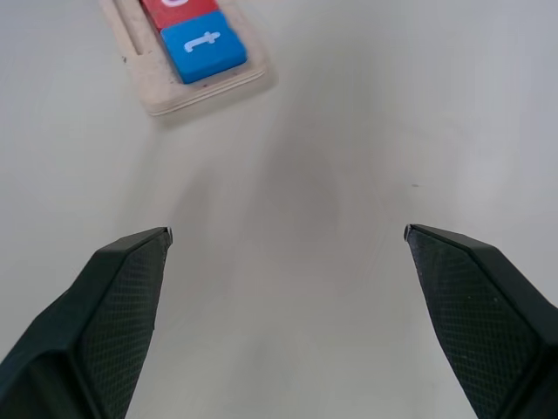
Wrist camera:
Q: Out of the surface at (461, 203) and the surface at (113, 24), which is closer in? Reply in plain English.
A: Closer: the surface at (461, 203)
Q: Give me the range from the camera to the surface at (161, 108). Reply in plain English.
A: It's roughly 15.4 centimetres from the lens.
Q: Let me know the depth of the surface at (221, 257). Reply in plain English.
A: It's about 13.6 centimetres away.
